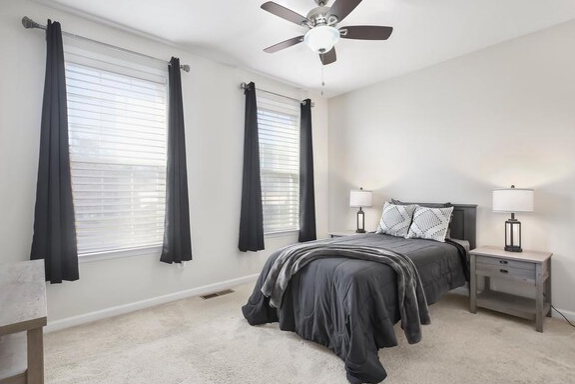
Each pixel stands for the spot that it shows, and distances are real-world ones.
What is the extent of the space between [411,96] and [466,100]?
68 centimetres

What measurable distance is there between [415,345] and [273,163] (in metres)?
2.80

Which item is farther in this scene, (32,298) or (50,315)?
(50,315)

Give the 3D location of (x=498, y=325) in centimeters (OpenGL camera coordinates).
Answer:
(184, -117, -272)

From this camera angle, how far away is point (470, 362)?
2.12m

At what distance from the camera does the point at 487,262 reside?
2.90 m

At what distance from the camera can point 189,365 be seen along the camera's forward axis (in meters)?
2.06

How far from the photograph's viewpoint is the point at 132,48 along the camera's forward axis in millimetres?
3013

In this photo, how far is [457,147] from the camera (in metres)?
3.62

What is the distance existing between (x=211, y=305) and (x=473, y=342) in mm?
2350

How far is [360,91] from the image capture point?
15.2ft

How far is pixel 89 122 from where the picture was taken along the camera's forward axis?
9.00 feet

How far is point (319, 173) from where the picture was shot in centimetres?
500

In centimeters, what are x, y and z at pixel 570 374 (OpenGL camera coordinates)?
(180, -116, -199)

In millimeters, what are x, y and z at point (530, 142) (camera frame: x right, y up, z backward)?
(2406, 489, -3102)

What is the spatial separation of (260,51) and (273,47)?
2.68 ft

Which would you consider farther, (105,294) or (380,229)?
(380,229)

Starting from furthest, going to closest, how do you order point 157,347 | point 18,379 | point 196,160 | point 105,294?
point 196,160 > point 105,294 > point 157,347 > point 18,379

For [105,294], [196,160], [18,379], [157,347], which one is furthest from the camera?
[196,160]

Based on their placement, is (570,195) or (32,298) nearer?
(32,298)

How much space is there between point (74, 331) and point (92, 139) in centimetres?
167

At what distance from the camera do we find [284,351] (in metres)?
2.24

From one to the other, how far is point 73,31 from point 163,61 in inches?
31.6
